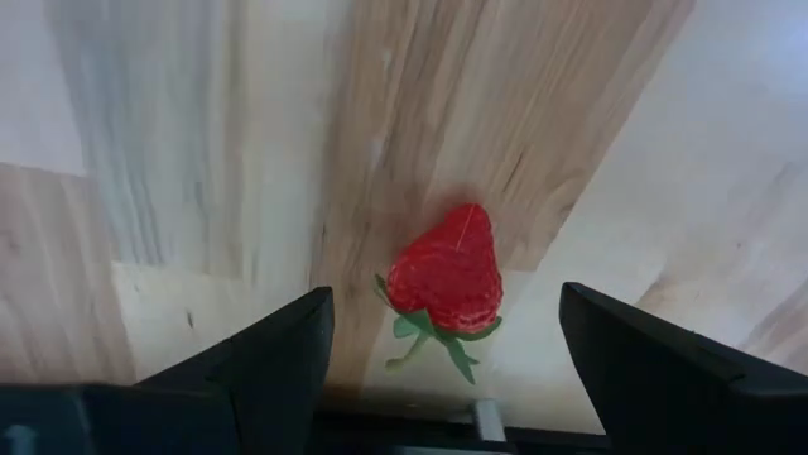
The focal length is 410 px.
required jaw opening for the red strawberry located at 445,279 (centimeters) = 3
